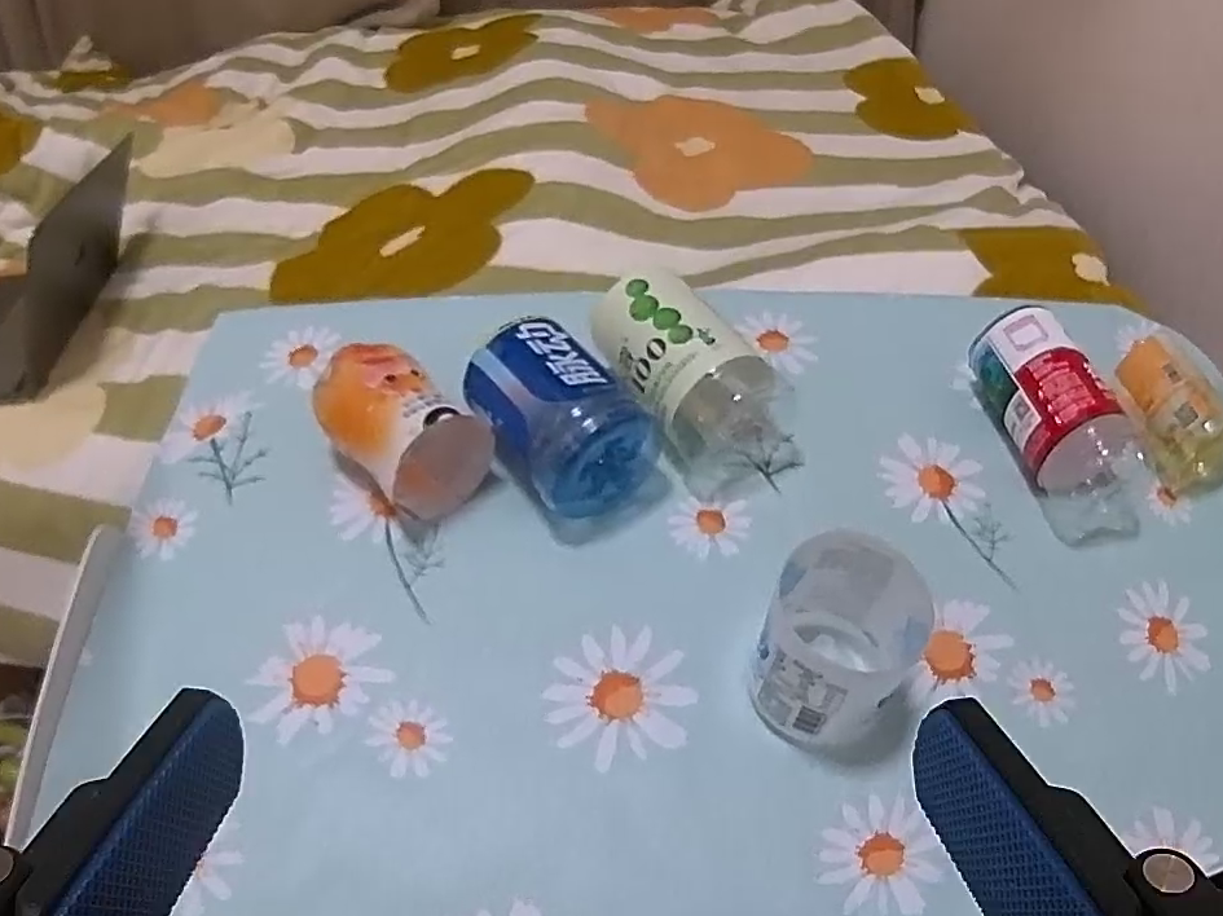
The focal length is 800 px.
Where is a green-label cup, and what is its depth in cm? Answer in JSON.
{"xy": [699, 386], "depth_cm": 37.3}
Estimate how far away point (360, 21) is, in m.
1.31
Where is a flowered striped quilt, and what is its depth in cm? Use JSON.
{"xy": [460, 172], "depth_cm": 91.6}
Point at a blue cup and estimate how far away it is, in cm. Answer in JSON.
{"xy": [570, 431], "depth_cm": 35.2}
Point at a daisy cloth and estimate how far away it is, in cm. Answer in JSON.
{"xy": [524, 845], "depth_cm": 29.0}
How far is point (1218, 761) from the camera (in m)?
0.28
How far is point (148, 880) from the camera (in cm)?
7.8
